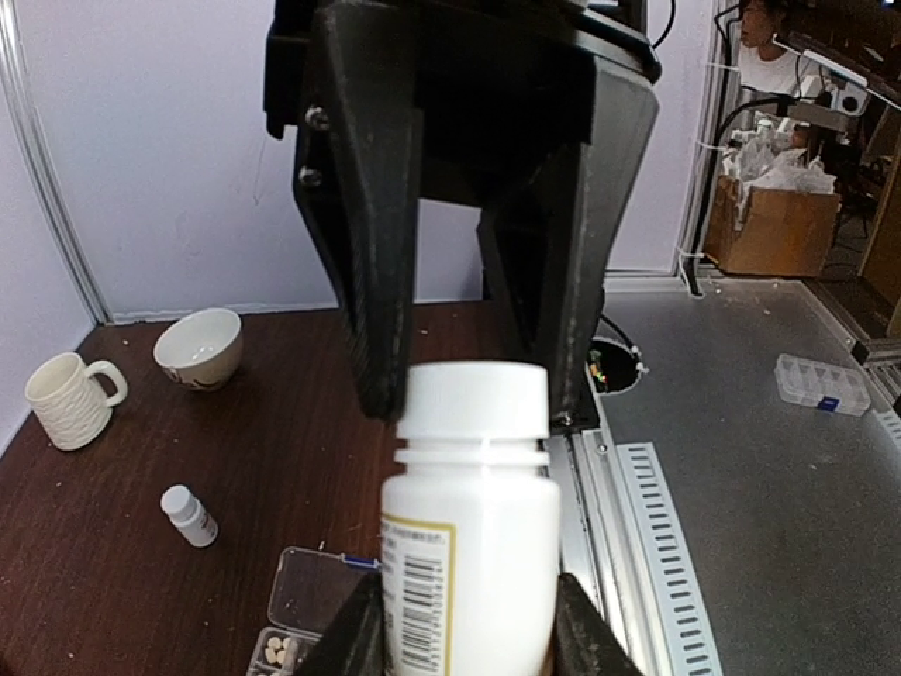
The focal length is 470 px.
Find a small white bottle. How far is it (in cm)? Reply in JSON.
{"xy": [183, 507], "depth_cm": 33.6}
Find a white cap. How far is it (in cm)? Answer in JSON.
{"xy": [458, 400], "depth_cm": 7.6}
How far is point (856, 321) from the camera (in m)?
0.584
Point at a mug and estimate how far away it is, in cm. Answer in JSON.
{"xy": [64, 393], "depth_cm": 41.5}
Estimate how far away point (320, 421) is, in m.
0.487
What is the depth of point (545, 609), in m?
0.072
